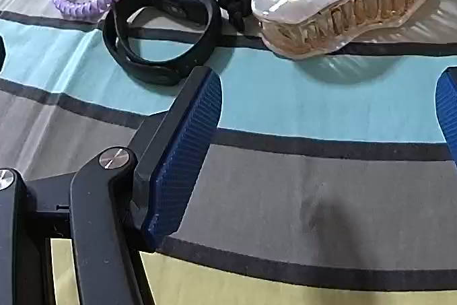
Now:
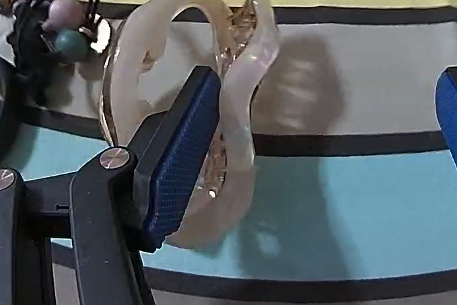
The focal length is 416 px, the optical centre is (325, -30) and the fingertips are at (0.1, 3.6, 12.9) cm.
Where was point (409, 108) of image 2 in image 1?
out of view
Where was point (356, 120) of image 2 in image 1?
out of view
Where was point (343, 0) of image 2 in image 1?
out of view
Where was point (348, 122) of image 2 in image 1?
out of view
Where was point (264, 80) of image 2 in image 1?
[423, 11]
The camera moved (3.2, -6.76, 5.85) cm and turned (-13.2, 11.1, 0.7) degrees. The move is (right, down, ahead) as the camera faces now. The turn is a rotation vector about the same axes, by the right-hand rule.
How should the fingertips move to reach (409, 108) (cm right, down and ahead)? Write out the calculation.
Same point in image 1: out of view, so can't triangulate
Estimated depth ≈ 14.2 cm
Right of the camera ≈ 3.0 cm
Down from the camera ≈ 5.0 cm
From the fingertips = (right, down, depth) - fingertips = (3.0, 5.0, 14.2) - (0.1, 3.6, 12.9) = (2.9, 1.4, 1.3) cm
If I closed now, would that point be between the fingertips? maybe
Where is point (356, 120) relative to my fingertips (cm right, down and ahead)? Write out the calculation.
Same point in image 1: out of view, so can't triangulate
Estimated depth ≈ 13.9 cm
Right of the camera ≈ 1.1 cm
Down from the camera ≈ 5.2 cm
From the fingertips = (right, down, depth) - fingertips = (1.1, 5.2, 13.9) - (0.1, 3.6, 12.9) = (1.0, 1.6, 1.0) cm
If I closed now, would that point be between the fingertips? maybe
